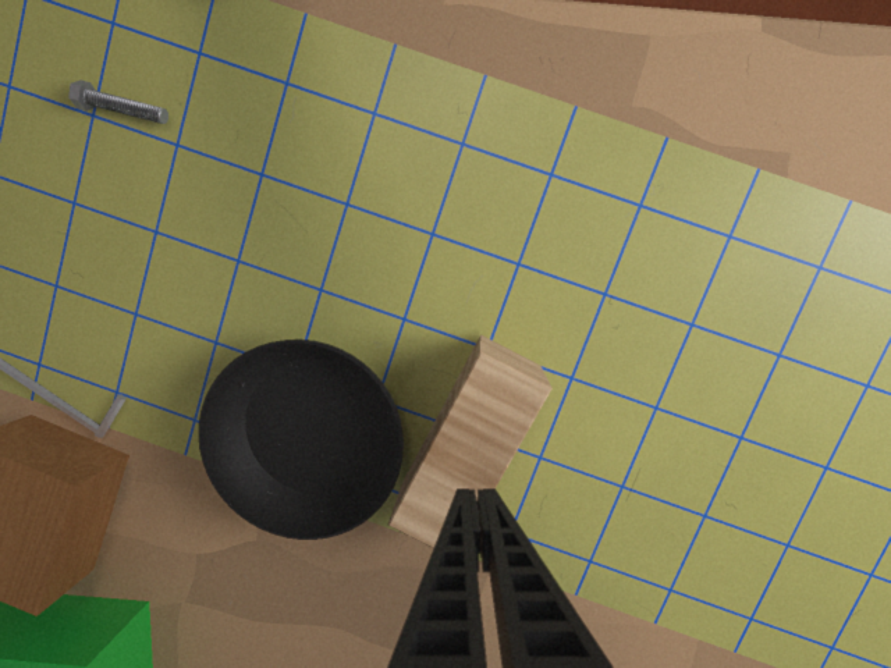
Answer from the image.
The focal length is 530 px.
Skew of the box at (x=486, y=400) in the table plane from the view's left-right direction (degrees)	63
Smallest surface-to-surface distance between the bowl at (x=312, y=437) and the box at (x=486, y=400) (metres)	0.005
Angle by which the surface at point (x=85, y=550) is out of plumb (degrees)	0
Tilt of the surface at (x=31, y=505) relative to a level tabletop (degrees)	0
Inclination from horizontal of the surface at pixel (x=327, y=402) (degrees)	0
